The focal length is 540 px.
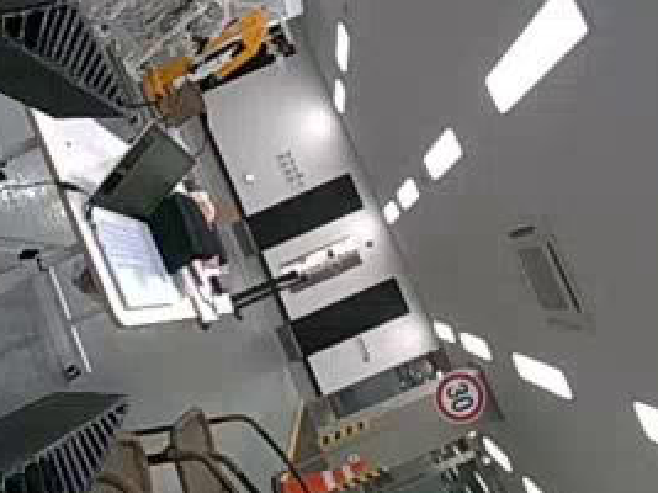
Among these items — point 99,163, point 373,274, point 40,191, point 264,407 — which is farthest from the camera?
point 373,274

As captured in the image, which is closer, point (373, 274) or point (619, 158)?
point (619, 158)

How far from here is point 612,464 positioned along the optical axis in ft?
15.20

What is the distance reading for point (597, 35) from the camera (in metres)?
2.60

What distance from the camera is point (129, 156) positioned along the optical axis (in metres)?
1.14

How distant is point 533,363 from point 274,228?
216.31 inches

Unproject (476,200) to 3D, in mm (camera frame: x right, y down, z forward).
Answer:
(1428, -441, 5218)

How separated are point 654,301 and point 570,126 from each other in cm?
111.2

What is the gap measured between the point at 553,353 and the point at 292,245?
226.91 inches

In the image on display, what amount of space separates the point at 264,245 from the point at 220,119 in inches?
92.84

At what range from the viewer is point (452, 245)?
667.6 centimetres

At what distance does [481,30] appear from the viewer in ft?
12.18

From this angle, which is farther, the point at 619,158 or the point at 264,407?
the point at 264,407

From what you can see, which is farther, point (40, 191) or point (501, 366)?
point (501, 366)

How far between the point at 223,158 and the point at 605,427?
7.10 m

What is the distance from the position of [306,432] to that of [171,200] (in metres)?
6.95

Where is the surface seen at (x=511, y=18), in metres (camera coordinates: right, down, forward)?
(1.114, -1.397, 3.293)

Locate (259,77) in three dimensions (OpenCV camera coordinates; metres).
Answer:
(-1.195, -2.908, 9.210)

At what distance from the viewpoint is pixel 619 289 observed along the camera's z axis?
10.998 ft

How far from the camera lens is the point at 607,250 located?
3.31m

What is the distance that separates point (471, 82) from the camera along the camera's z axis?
4238 millimetres

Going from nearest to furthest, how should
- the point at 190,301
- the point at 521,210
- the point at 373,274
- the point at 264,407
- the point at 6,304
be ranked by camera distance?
the point at 190,301
the point at 6,304
the point at 521,210
the point at 264,407
the point at 373,274

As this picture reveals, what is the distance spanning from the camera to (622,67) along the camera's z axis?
99.68 inches
